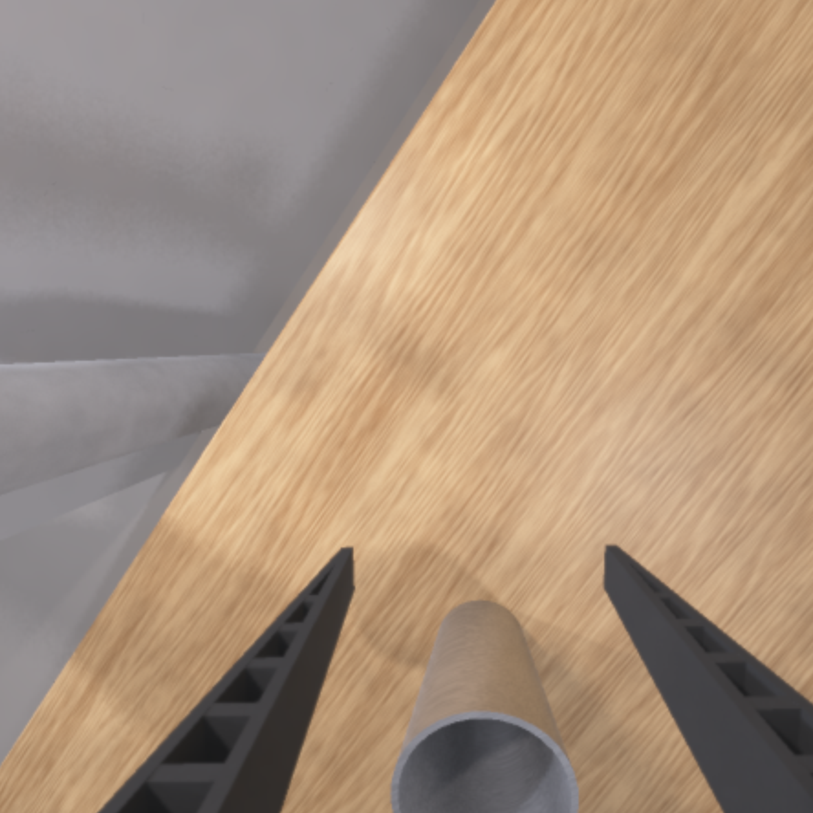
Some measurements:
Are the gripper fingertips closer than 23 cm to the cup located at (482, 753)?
yes
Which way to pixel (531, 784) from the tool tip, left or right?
right
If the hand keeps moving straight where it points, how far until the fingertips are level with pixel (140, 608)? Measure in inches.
approximately 5.4 in
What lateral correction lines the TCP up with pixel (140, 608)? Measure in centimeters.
20.3 cm left
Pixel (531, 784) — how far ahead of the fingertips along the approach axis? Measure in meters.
approximately 0.055 m
